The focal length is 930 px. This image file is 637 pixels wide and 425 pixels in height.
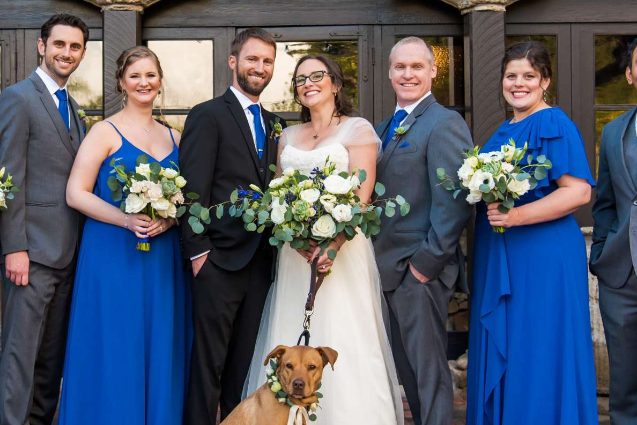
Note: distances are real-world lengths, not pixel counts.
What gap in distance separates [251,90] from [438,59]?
3.21m

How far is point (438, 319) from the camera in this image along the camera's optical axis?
14.5ft

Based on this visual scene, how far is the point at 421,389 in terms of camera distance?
441 centimetres

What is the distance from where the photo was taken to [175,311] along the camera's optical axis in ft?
14.6

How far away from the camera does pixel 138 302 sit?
432 centimetres

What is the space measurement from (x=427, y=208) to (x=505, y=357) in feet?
2.50

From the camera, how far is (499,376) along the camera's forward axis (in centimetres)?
437

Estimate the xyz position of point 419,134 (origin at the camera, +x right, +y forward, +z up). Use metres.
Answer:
(0.46, 4.36, 0.37)

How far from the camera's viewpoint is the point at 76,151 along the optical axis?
4451mm

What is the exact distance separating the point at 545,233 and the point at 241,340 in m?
1.48

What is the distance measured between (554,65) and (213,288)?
13.2 feet

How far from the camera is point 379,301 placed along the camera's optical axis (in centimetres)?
439

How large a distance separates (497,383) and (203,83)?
3.65m

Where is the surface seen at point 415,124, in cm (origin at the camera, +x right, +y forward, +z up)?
(45, 439, 41)

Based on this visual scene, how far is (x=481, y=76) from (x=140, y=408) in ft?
12.3

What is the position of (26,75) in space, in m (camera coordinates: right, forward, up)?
(-2.25, 6.93, 1.05)

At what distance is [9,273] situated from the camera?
14.0ft

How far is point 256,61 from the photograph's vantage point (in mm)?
4232
